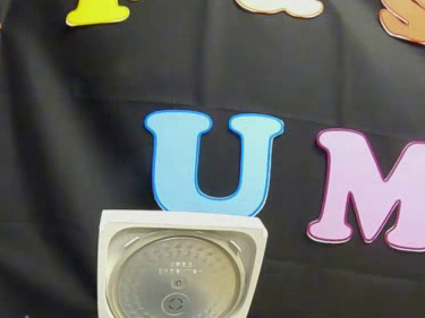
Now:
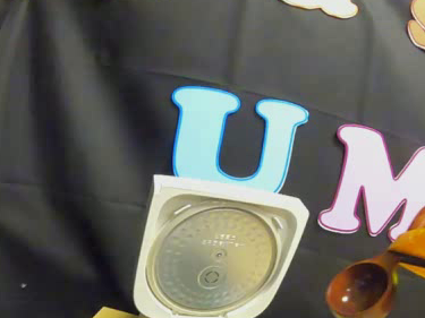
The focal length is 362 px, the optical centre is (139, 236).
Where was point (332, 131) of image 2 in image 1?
[312, 138]
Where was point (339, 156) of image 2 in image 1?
[322, 163]
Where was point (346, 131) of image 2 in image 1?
[326, 137]
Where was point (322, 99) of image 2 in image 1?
[297, 106]
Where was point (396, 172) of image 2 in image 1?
[385, 173]
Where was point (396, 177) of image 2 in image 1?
[385, 177]
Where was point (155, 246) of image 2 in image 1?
[112, 278]
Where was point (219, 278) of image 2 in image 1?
[183, 305]
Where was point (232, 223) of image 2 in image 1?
[186, 250]
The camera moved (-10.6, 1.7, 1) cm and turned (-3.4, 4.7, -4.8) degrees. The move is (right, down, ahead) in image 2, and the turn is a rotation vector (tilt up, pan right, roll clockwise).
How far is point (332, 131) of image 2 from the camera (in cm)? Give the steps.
Match in image 1: (312, 138)
Lens distortion: too large to triangulate
Depth by eye ≈ 75.5 cm
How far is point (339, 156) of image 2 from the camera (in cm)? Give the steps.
Match in image 1: (322, 163)
Lens distortion: too large to triangulate
Depth by eye ≈ 76.4 cm
